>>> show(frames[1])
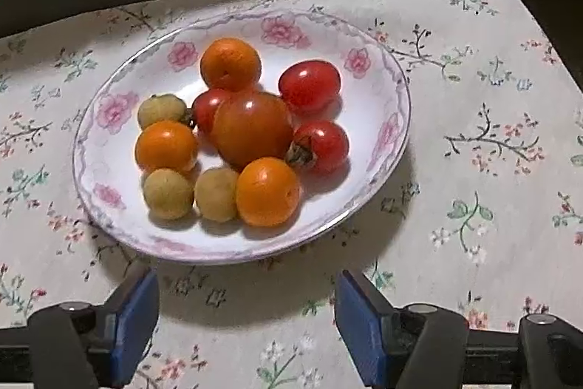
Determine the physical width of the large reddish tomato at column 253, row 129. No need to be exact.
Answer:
approx. 4 centimeters
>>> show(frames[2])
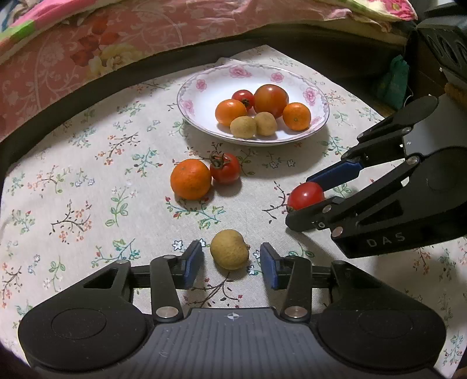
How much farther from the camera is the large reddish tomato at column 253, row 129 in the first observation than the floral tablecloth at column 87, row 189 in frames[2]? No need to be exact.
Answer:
7 centimeters
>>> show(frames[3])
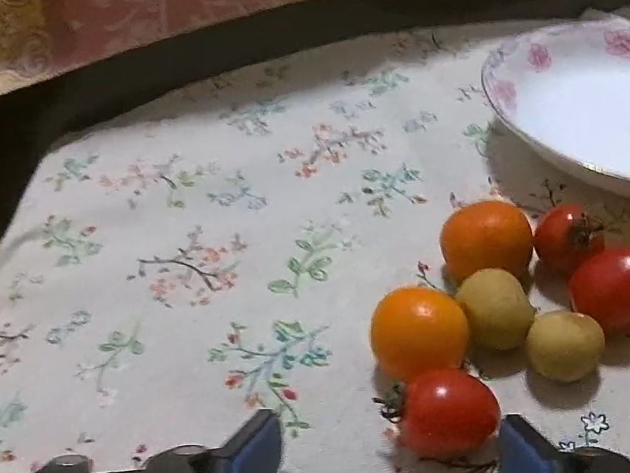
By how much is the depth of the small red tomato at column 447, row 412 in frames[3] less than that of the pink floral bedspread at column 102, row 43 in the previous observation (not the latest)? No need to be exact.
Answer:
6 centimeters
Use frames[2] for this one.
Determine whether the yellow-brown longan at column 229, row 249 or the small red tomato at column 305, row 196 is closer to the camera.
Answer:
the yellow-brown longan
